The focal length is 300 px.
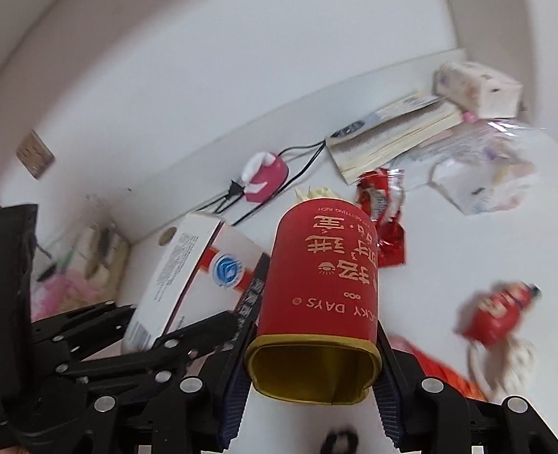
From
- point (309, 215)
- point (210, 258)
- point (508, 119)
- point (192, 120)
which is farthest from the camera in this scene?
point (192, 120)

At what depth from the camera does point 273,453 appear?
0.706ft

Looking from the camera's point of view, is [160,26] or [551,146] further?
[160,26]

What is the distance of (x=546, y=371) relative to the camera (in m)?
0.149

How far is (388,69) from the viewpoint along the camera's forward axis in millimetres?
441

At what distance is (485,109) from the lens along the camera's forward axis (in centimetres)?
33.4

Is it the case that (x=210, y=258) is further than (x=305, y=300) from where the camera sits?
Yes

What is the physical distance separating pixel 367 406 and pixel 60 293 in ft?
1.940

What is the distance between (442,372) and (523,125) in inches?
15.65

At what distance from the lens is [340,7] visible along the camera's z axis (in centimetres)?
38.4

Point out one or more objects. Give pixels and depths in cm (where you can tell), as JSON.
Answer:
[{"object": "red toy", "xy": [496, 310], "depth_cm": 18.3}, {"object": "tissue pack", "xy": [477, 86], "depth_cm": 32.3}, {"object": "red paper cup", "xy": [322, 284], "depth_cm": 9.5}, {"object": "red snack wrapper", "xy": [381, 212], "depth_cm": 29.8}, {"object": "clear plastic bag", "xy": [487, 173]}]

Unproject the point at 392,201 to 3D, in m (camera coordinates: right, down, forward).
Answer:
(0.113, -0.027, 0.284)

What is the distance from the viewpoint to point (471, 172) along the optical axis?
0.972ft

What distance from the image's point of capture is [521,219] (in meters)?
0.253

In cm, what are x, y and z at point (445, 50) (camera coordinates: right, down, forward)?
(29.8, -34.2, 42.4)

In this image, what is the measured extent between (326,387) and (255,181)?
40.3 cm

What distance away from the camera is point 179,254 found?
160 millimetres

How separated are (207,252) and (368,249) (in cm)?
8.5
